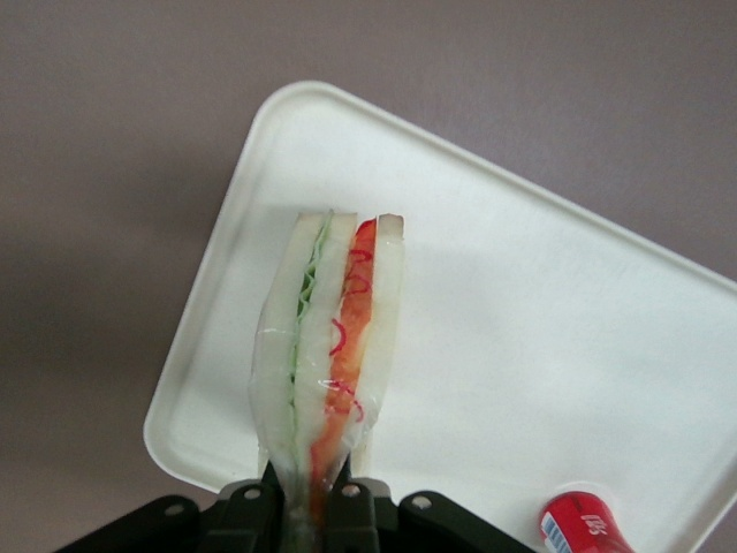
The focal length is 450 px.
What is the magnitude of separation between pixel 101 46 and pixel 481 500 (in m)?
0.366

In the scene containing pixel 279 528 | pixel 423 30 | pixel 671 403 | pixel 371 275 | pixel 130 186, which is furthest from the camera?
pixel 671 403

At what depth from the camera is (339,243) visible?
7.29 inches

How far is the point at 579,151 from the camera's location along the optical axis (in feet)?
0.837

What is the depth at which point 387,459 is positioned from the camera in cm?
30.1

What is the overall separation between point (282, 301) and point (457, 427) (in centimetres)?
18.6

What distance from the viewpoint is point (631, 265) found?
0.270 meters

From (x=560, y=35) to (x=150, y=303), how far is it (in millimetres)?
285

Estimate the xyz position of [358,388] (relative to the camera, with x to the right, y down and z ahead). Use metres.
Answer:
(-0.004, 0.034, 0.142)

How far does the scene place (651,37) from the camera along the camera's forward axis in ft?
0.791

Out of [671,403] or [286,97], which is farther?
[671,403]

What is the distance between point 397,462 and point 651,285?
0.197 metres

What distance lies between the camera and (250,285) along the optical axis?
0.274 meters

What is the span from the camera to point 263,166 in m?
0.257

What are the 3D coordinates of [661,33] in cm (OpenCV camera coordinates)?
(15.7, -13.4, 24.0)

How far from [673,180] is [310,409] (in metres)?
0.251

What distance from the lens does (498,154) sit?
256 millimetres

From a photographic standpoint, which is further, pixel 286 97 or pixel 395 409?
pixel 395 409

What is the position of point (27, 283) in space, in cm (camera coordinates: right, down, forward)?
(-21.5, 0.1, 27.7)

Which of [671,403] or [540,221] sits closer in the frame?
[540,221]

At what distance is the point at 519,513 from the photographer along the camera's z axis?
1.019 ft

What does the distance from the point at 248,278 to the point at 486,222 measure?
0.483 ft

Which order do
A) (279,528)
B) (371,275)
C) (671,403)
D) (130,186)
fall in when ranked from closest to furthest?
(279,528) → (371,275) → (130,186) → (671,403)
